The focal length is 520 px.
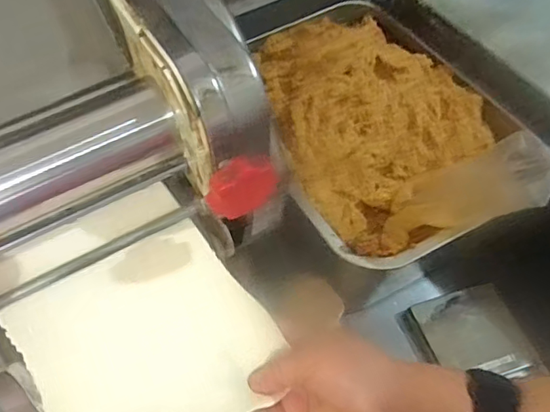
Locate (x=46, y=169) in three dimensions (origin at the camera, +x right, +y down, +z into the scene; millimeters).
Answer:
(-155, -25, 340)

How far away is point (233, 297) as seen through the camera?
0.38m

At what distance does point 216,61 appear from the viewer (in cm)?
32.0

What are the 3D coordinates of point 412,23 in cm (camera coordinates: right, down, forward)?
(16.4, -22.3, 68.5)

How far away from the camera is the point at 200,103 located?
0.31m

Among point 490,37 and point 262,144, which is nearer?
point 262,144

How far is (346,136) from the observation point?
55.1 centimetres

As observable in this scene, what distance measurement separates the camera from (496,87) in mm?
603

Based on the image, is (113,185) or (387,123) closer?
(113,185)

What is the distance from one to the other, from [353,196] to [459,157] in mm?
123

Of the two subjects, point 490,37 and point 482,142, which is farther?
point 490,37

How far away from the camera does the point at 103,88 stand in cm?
37.9

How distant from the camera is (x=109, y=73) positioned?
0.38m

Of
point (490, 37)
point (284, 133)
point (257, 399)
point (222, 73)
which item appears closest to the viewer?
point (222, 73)

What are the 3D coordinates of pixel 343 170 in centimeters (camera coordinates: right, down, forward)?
(7.0, -3.7, 57.5)

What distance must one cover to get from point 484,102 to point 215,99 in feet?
1.28

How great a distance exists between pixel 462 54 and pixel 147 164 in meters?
0.41

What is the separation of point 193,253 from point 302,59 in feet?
1.03

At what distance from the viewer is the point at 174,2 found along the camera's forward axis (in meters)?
0.35

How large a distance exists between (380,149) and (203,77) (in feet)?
1.03

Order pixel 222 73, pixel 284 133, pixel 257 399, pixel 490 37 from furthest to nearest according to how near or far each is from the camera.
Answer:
pixel 490 37, pixel 284 133, pixel 257 399, pixel 222 73

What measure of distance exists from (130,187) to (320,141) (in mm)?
228

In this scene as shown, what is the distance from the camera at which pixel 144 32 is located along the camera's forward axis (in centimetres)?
32.9
